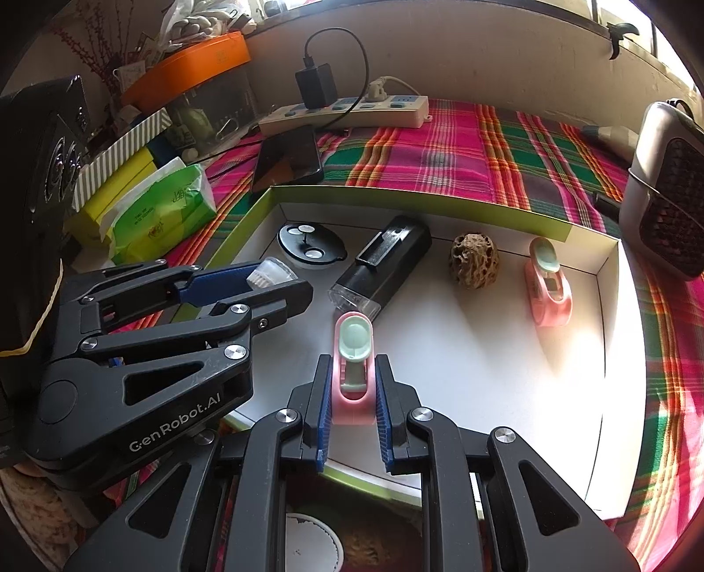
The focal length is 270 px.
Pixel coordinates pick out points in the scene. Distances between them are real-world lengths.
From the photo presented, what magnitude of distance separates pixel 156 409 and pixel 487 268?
147 millimetres

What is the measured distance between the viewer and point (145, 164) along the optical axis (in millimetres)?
300

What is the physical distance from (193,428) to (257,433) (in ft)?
0.064

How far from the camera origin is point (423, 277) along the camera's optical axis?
0.501 ft

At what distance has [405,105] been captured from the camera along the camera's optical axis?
0.269 m

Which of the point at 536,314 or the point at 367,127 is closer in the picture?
the point at 536,314

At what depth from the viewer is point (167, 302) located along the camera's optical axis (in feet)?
0.386

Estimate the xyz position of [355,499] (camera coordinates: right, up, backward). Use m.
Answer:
(0.002, -0.090, -0.095)

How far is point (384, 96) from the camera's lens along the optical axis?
29.3cm

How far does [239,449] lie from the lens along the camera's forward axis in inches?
2.54

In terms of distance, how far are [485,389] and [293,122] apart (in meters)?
0.396

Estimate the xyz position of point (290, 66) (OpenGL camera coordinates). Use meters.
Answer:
(-0.115, 0.440, -0.373)

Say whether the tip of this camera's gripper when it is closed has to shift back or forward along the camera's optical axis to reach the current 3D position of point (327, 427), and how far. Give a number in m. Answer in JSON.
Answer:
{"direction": "back", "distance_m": 0.048}

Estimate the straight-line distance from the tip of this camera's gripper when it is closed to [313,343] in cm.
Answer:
2.8

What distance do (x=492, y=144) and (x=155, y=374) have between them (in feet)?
1.093

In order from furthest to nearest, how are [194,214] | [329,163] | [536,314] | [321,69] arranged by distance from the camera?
1. [321,69]
2. [329,163]
3. [194,214]
4. [536,314]

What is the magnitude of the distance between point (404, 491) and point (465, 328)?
0.279 ft

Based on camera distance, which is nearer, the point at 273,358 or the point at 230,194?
the point at 273,358

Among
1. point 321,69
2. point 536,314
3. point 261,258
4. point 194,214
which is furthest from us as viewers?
point 321,69

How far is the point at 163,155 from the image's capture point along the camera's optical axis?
15.46 inches

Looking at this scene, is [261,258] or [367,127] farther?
[367,127]

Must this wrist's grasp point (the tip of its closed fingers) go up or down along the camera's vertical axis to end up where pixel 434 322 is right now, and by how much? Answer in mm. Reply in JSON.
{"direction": "up", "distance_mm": 22}

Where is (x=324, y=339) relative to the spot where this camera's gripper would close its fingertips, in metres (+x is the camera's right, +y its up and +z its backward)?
(-0.015, 0.013, -0.015)

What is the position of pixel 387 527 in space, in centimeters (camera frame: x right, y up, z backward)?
(1.5, -9.2, -7.7)

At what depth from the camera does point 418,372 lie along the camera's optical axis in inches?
4.91

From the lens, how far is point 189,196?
8.38 inches

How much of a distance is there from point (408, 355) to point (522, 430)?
7.0cm
